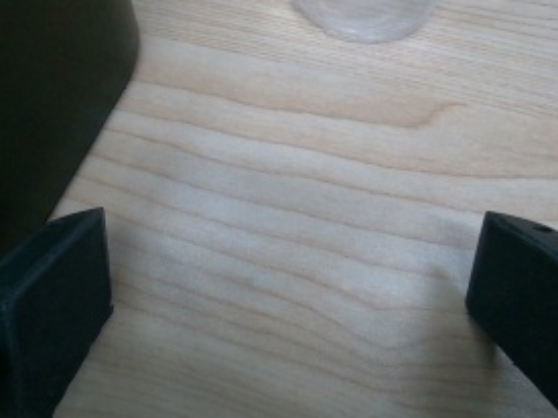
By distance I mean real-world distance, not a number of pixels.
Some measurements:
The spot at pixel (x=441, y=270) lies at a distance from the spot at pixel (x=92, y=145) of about 9.5 cm.
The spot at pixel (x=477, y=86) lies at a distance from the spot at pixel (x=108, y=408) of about 13.1 cm.
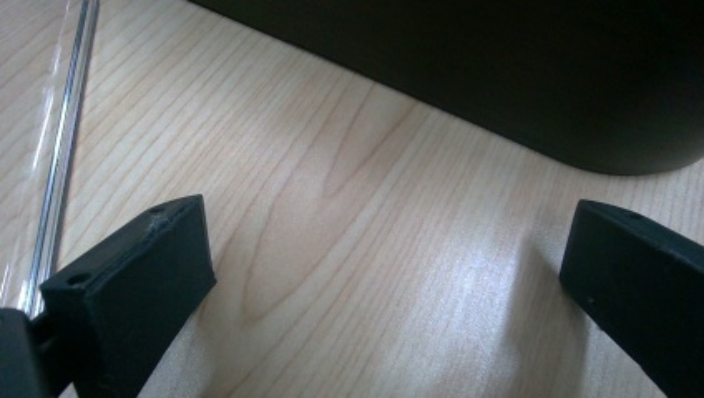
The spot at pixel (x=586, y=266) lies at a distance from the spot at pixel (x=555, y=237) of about 2.3 cm.
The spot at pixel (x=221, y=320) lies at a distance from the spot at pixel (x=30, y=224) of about 6.3 cm.
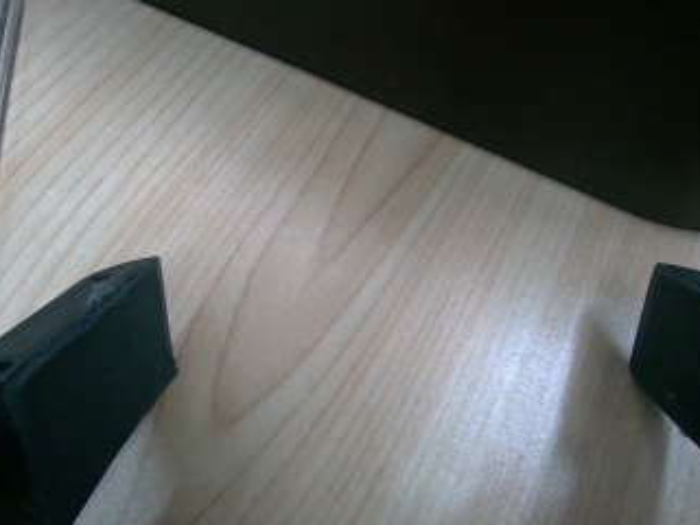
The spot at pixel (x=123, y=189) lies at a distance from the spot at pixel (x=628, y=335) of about 11.7 cm.
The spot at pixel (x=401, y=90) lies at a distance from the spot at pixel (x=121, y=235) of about 7.3 cm.
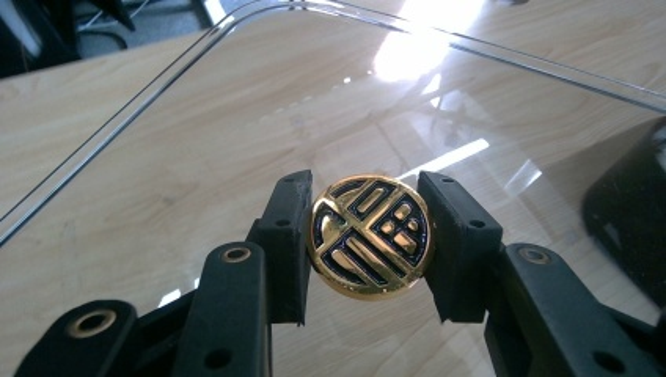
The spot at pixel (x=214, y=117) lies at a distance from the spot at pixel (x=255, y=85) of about 4.9 cm.
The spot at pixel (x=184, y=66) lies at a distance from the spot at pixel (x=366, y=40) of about 17.8 cm.
